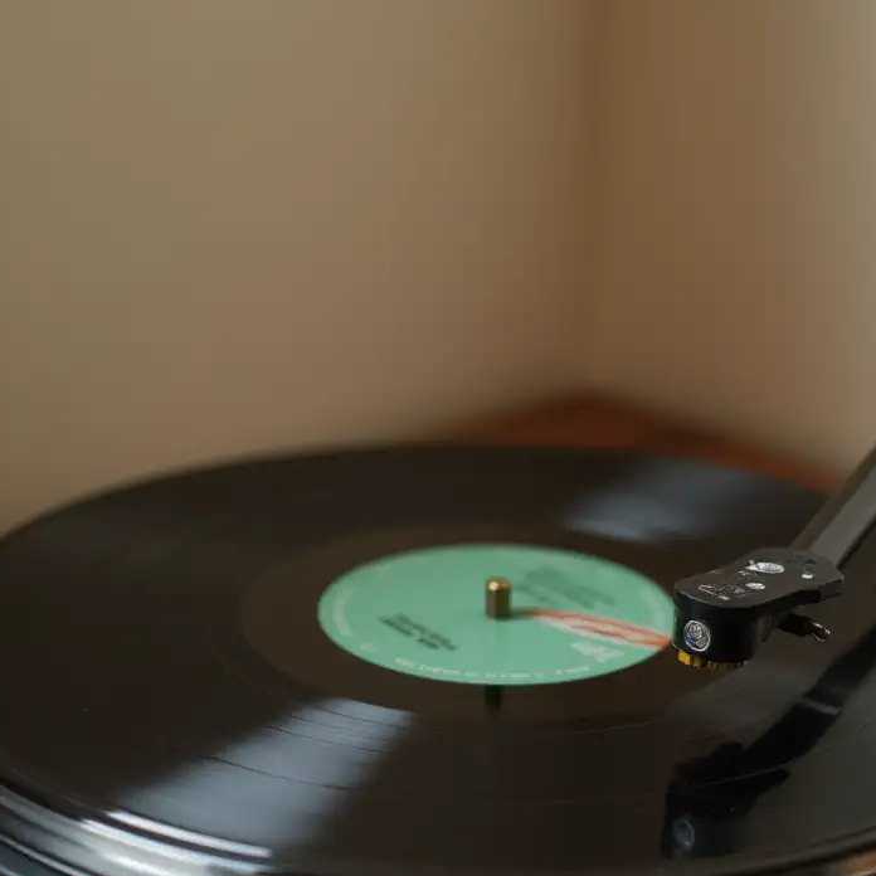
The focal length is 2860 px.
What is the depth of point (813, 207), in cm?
105.1
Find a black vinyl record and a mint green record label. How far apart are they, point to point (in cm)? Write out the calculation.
Black vinyl record: pixel (468, 726), depth ≈ 71.9 cm
Mint green record label: pixel (483, 646), depth ≈ 78.5 cm
Offset across the image ≈ 1.9 cm
Depth offset = 78.5 - 71.9 = 6.6 cm
Distance = sqrt(offset across the image^2 + depth offset^2) = sqrt(1.9^2 + 6.6^2) = 6.9 cm
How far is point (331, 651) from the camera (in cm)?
76.8
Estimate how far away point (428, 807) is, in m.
0.681
